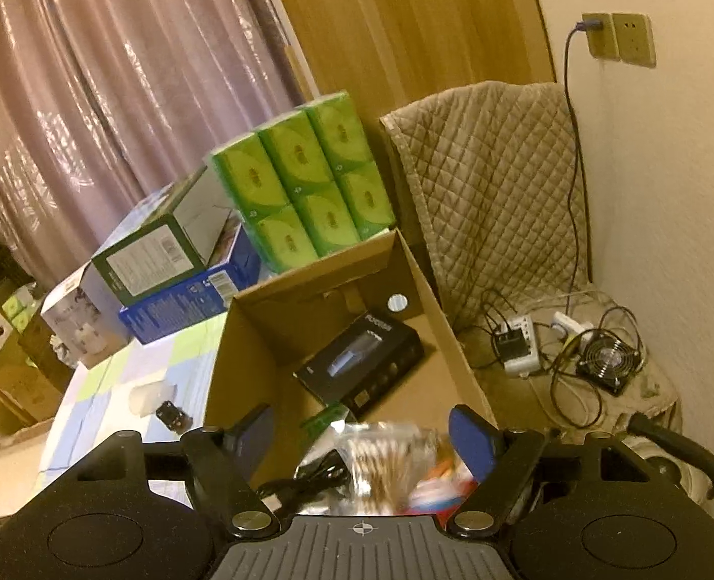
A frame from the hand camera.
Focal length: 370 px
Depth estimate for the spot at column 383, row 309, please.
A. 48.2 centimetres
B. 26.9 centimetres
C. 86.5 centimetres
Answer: A. 48.2 centimetres
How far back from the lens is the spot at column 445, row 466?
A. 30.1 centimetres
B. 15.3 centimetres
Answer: A. 30.1 centimetres
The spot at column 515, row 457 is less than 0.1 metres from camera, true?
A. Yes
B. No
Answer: A. Yes
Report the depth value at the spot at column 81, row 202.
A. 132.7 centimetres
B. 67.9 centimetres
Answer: A. 132.7 centimetres
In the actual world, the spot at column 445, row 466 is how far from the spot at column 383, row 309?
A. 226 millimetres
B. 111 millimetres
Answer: A. 226 millimetres
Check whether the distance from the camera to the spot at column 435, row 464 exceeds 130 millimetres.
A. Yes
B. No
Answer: A. Yes
